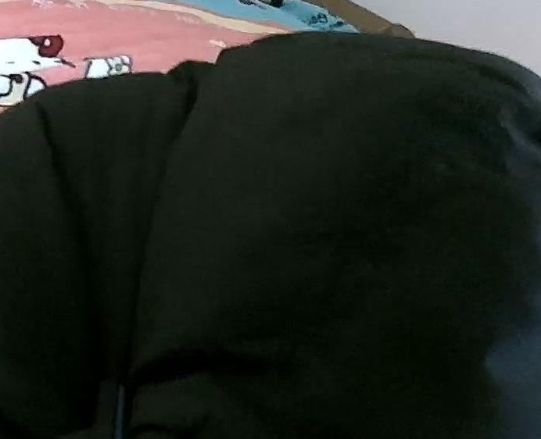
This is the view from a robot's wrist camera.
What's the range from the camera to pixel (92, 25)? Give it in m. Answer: 0.619
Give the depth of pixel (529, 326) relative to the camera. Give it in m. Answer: 0.084
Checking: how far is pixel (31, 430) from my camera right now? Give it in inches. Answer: 3.8
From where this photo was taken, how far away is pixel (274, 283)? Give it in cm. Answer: 9.8
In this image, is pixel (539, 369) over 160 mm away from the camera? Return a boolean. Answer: false
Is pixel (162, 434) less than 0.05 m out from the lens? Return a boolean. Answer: false
